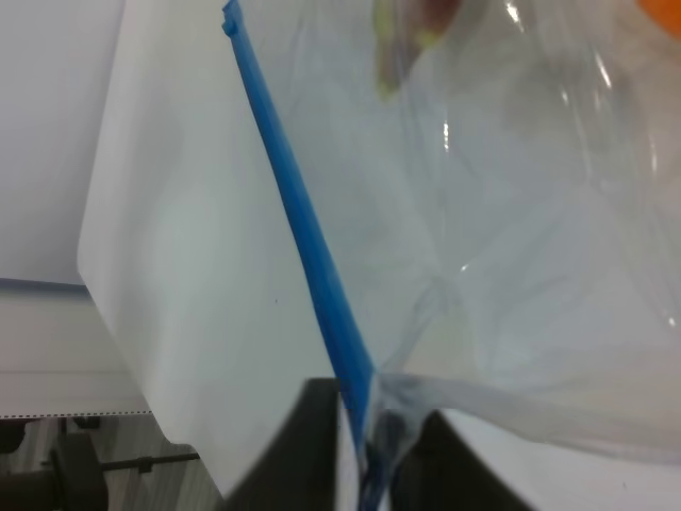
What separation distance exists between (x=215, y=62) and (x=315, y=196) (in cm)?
19.8

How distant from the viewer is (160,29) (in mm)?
623

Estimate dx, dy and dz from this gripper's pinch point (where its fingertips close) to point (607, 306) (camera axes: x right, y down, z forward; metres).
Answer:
(0.083, -0.016, 0.090)

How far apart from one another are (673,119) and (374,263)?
0.492 ft

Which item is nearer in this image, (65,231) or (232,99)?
(232,99)

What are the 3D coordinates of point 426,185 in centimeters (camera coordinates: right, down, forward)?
(4.0, -3.3, 28.9)

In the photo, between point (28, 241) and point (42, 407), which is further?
point (42, 407)

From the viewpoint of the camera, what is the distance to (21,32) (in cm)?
70.4

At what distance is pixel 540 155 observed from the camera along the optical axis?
23.9cm

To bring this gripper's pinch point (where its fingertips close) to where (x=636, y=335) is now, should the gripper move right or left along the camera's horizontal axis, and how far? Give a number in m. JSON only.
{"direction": "right", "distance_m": 0.088}

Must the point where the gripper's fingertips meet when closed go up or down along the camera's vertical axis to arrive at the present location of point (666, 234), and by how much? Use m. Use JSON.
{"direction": "up", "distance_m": 0.038}

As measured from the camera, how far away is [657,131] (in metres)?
0.203

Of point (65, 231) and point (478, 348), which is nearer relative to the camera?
point (478, 348)

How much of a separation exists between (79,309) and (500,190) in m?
0.798

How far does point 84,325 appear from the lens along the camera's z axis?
0.948 metres

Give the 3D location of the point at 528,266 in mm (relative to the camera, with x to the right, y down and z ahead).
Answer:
(70, 3, 237)

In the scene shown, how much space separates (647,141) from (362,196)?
0.493 ft

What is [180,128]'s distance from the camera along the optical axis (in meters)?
0.552

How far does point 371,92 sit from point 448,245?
0.104 meters

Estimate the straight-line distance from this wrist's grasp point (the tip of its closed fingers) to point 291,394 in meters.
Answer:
0.247

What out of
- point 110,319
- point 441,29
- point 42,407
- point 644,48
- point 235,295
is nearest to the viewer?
point 644,48

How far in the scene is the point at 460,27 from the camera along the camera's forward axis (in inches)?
11.09

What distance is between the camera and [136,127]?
0.655 m

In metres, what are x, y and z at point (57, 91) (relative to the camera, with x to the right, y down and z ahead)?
(-0.321, -0.193, 0.740)

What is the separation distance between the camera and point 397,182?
30.7 cm

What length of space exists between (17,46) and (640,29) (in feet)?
2.254

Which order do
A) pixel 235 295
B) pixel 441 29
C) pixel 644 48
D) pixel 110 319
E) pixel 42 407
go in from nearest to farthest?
pixel 644 48
pixel 441 29
pixel 235 295
pixel 110 319
pixel 42 407
